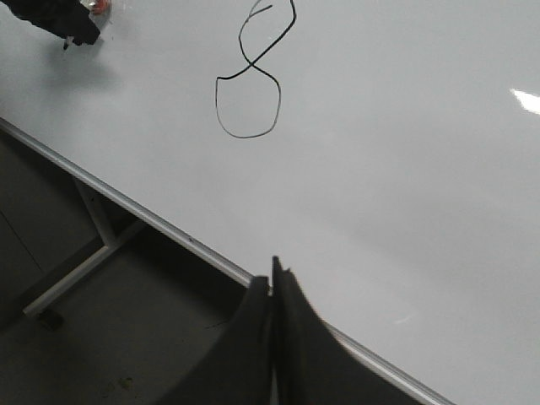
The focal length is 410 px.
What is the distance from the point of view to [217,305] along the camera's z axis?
4.134ft

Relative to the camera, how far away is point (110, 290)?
1.291 m

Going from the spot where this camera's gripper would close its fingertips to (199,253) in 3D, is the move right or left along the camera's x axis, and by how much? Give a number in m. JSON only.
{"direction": "left", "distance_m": 0.090}

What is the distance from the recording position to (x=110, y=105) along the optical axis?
23.10 inches

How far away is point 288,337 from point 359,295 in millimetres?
366

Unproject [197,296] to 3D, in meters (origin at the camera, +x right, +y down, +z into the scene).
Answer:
(-0.213, 0.318, 1.278)

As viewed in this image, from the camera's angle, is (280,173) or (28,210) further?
(28,210)

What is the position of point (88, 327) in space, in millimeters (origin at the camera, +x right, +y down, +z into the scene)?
(-517, 390, 1210)

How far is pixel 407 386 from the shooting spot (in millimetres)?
417

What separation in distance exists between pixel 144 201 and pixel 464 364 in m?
0.430

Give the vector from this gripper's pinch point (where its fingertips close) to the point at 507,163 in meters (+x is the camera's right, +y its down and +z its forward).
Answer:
(0.190, -0.056, 0.219)

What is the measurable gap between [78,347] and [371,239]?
1.062m

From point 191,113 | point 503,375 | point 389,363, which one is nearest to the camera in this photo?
point 503,375

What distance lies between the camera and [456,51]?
0.344m

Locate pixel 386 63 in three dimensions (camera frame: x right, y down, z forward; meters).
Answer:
(0.107, -0.116, 0.376)

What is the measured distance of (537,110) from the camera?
319 mm

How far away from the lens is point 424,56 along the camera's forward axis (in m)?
0.357

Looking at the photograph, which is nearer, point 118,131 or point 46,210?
point 118,131

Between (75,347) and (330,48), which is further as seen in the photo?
(75,347)

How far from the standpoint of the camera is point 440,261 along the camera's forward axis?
0.377 metres

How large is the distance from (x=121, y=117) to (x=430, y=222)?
424 millimetres

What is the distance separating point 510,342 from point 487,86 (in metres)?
0.217

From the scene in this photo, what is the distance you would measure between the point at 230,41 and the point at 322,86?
12.5cm

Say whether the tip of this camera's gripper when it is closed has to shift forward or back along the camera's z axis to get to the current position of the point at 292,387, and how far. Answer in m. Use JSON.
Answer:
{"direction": "back", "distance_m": 0.048}

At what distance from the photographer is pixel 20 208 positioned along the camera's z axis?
1045 mm

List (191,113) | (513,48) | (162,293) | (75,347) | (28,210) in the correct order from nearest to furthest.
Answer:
(513,48), (191,113), (28,210), (75,347), (162,293)

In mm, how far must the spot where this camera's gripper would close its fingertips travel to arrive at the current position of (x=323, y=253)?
332
